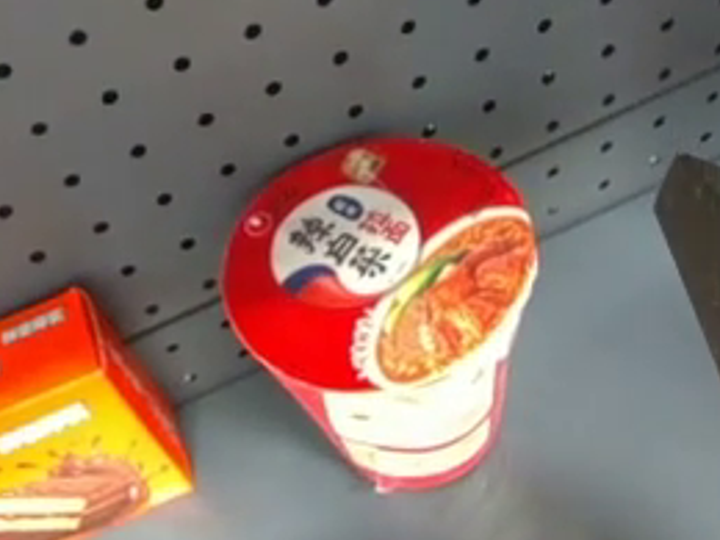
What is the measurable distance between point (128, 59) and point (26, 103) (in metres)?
0.034

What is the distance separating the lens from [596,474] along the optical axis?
355mm

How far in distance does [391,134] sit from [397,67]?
3.0 cm

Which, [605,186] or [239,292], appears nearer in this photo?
[239,292]

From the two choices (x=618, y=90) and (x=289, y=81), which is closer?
(x=289, y=81)

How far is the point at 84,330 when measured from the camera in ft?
0.990

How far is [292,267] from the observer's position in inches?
11.62

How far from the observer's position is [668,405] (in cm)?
36.6

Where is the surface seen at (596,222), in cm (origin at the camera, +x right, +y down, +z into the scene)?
(10.4, -2.2, 42.2)

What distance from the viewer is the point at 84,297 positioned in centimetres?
31.5

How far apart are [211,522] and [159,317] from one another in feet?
0.284

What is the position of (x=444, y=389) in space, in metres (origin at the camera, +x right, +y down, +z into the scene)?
(0.024, 0.035, 0.275)

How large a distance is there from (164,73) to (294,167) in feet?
0.206

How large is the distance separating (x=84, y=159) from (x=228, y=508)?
16.1 cm

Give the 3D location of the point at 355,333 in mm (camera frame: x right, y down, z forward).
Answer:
(-2, 19, 276)

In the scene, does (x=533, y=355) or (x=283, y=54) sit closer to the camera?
(x=283, y=54)

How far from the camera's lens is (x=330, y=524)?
359mm

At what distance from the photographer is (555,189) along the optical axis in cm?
39.7

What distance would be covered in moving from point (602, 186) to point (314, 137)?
0.495ft

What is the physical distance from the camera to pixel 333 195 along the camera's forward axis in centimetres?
30.9

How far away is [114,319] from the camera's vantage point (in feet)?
1.128
